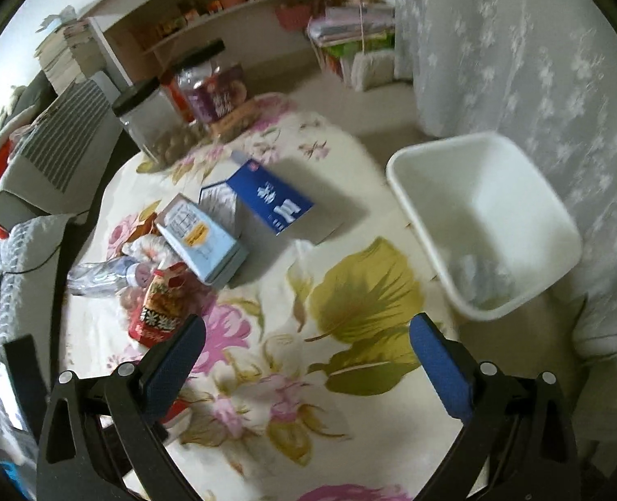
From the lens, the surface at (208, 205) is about 28.7 cm away.
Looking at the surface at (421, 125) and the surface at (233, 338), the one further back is the surface at (421, 125).
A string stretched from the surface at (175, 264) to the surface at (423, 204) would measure 35.9 cm.
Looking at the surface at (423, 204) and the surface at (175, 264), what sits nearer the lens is the surface at (175, 264).
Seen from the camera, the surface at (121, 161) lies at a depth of 72.6 cm.
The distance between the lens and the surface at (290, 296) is 23.2 cm.
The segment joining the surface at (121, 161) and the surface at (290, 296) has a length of 94.1 cm.
